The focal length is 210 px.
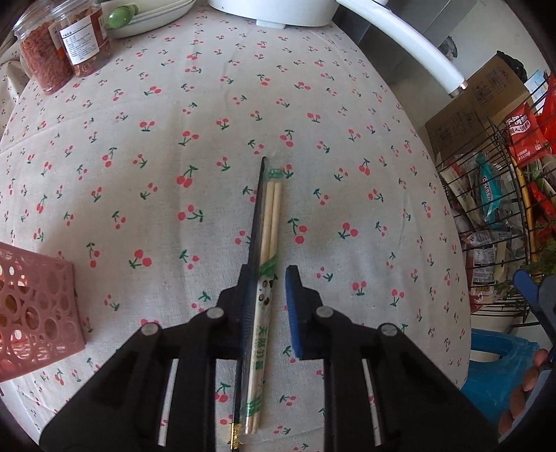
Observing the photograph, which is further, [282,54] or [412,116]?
[412,116]

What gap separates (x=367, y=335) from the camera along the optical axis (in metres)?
0.063

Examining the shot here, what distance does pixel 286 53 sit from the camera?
20.3 cm

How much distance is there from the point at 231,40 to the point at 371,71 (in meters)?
0.201

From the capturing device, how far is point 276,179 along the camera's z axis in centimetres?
15.4

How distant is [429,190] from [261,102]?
7.88 inches

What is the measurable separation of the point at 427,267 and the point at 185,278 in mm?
210

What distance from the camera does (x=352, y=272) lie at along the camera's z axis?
0.482ft

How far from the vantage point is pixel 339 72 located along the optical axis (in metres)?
0.213

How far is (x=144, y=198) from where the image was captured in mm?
131

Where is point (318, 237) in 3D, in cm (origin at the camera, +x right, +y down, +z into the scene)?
(3.5, 1.3, 14.9)

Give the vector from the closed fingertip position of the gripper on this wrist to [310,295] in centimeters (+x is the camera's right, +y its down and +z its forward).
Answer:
(1.9, 0.0, -3.9)

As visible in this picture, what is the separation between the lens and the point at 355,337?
2.43 inches

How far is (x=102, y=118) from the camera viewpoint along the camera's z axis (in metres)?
0.136

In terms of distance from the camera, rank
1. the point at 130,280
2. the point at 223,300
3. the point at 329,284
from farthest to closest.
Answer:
the point at 329,284 > the point at 130,280 > the point at 223,300

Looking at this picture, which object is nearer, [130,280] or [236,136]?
[130,280]

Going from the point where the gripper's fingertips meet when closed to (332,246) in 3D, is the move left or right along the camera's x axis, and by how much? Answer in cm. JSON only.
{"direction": "right", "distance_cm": 4.6}

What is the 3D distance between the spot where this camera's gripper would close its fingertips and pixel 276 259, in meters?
0.013

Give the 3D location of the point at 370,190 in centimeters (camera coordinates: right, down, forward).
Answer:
(8.9, -2.5, 17.1)

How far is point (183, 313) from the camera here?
11.7cm

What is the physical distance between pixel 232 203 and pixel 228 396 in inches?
5.33

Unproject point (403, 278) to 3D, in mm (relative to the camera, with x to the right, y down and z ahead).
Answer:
(118, 52, 154)

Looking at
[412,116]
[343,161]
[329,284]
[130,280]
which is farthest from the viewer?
[412,116]

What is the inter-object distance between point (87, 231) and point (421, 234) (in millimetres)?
287

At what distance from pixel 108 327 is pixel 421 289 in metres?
0.257

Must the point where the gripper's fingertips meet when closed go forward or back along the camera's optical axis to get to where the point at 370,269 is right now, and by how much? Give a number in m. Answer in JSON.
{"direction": "forward", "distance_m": 0.020}

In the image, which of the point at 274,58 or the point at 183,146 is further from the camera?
the point at 274,58
